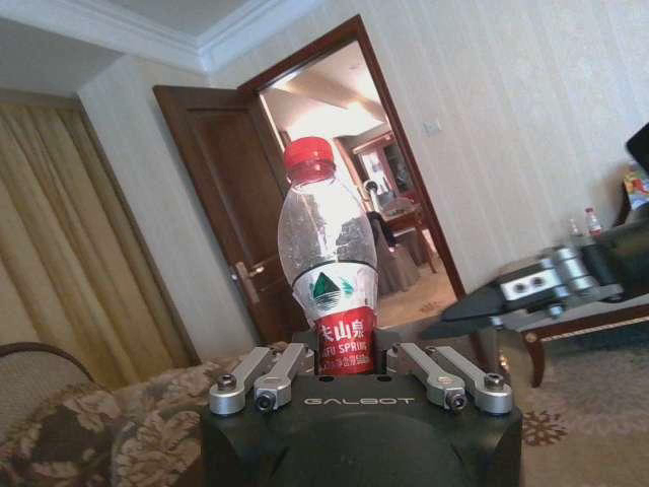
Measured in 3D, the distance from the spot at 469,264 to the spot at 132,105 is 217 cm.
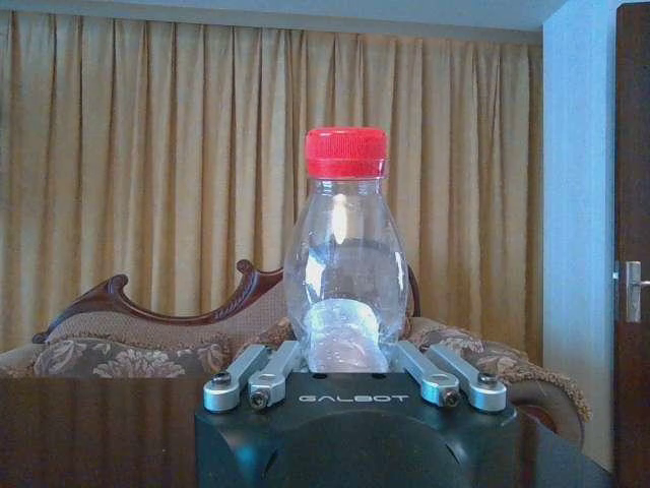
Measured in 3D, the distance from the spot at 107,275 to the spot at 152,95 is 108 cm.
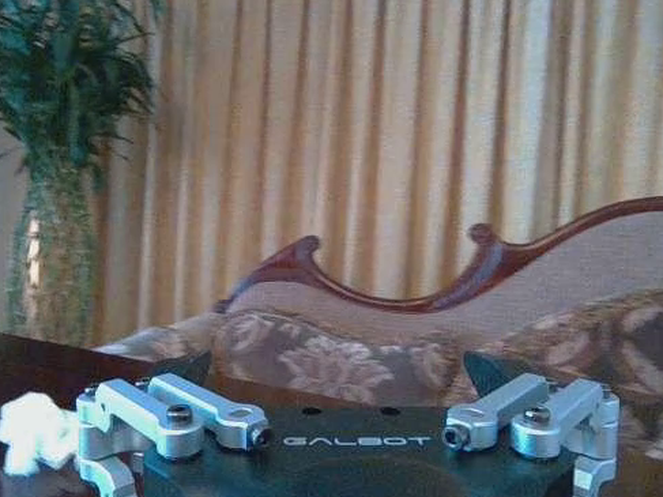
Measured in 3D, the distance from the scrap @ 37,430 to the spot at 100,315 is 258 cm.
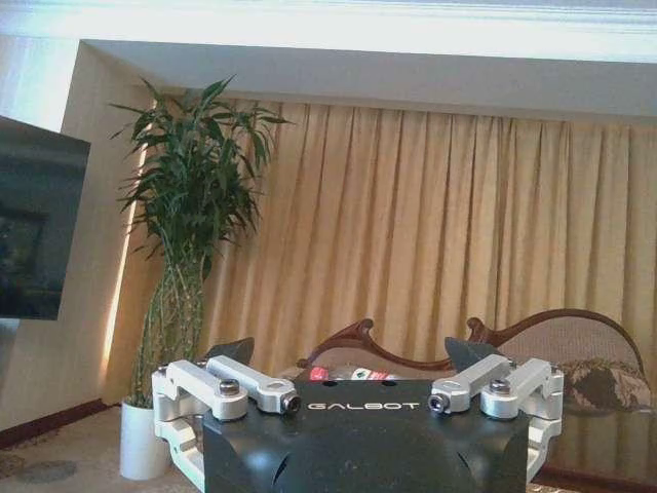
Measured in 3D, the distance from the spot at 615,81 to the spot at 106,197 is 306 cm.
